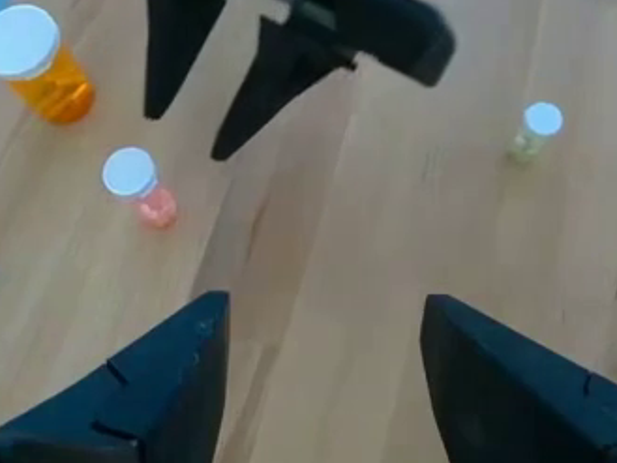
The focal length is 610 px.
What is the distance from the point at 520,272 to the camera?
19.49 inches

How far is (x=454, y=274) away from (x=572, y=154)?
14.9 centimetres

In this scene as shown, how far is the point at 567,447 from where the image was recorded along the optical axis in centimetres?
6.5

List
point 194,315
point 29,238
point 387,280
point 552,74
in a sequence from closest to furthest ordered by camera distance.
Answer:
point 194,315, point 29,238, point 387,280, point 552,74

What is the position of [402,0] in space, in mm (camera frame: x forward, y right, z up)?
(246, 38, 94)

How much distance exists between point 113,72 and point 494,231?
0.321 metres

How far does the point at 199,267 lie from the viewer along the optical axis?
1.177 ft

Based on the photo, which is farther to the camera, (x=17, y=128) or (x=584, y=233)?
(x=584, y=233)

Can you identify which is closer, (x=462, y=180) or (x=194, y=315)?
(x=194, y=315)

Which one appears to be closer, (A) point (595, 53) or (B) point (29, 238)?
(B) point (29, 238)

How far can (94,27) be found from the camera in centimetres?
41.1

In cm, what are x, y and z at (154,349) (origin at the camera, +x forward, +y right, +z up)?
(7.9, -2.0, -1.5)

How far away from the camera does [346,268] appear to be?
0.501 metres

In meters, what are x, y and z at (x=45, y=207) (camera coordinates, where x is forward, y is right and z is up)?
(0.372, -0.165, 0.015)

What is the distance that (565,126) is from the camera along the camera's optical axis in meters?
0.534

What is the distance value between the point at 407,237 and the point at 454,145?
3.69 inches

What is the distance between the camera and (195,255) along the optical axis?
36.0 centimetres

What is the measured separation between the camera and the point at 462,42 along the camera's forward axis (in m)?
0.564

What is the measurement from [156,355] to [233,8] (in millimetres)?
377

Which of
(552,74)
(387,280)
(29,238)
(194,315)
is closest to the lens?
(194,315)

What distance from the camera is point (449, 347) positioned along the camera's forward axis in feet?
0.310
